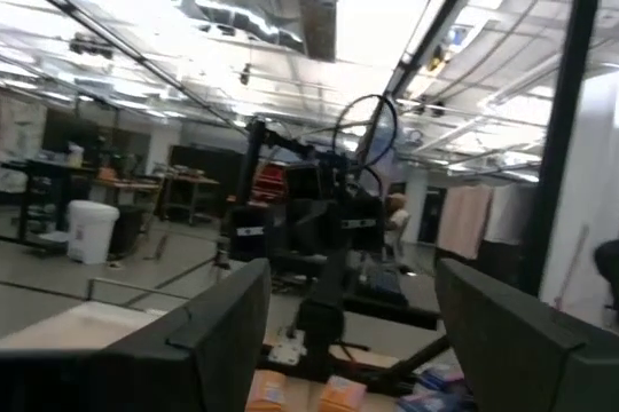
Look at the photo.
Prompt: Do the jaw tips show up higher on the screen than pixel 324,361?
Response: yes

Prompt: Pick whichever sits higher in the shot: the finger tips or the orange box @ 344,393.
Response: the finger tips

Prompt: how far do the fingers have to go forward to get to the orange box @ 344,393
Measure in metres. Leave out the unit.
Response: 0.238

